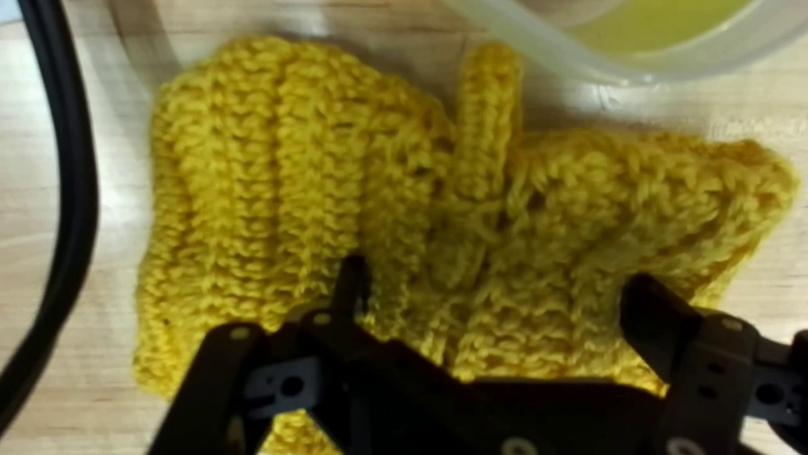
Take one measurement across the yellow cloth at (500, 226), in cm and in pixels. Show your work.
True size ≈ 18.3 cm
Edges: (155, 215), (763, 235)
Apparent size = √((763 - 155)² + (235 - 215)²) = 608 px
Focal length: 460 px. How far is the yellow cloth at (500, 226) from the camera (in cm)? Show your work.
Distance from the camera = focal length · true size / apparent size = 460 · 18.3 / 608 = 13.8 cm
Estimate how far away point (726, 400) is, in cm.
8.2
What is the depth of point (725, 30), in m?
0.138
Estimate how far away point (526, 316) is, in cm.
14.3
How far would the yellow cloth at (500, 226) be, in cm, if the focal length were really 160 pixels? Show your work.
Distance from the camera = focal length · true size / apparent size = 160 · 18.3 / 608 = 4.8 cm
